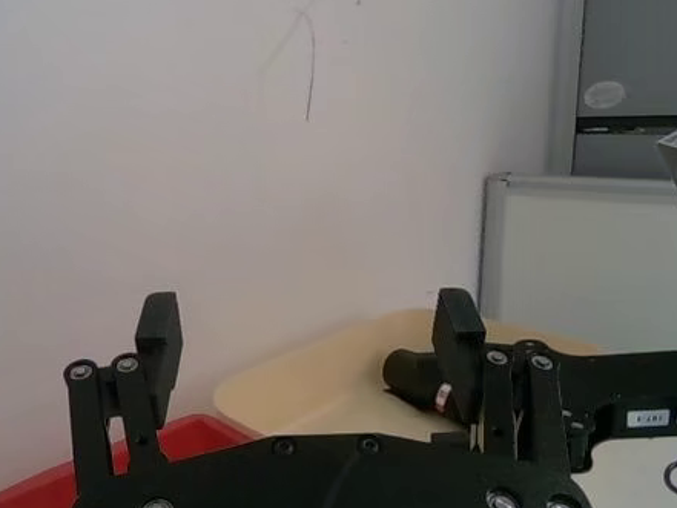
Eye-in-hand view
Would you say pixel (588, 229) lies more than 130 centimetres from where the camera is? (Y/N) N
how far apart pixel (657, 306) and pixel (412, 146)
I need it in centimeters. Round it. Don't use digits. forty-two centimetres
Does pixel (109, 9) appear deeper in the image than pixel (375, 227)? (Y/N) N
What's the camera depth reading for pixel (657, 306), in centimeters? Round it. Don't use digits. eighty-seven centimetres
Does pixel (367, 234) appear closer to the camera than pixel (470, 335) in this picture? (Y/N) N
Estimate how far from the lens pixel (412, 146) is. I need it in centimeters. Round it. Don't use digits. seventy-nine centimetres
